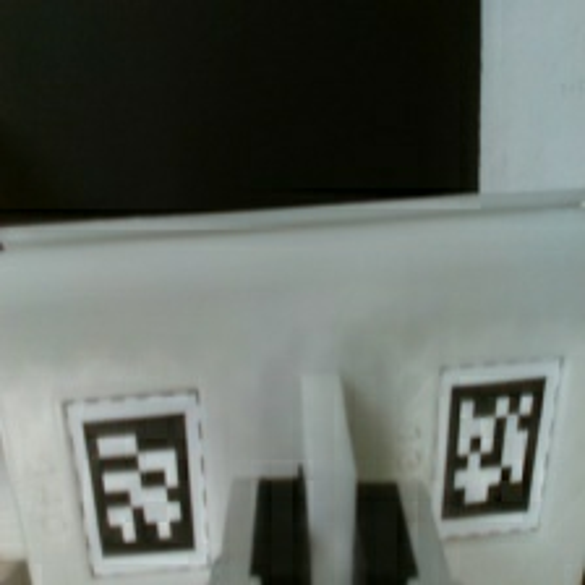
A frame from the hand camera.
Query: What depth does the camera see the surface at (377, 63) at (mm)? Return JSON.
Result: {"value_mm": 129}
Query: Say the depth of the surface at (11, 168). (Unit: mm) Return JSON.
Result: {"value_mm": 125}
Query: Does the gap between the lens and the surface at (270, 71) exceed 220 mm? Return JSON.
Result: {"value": false}
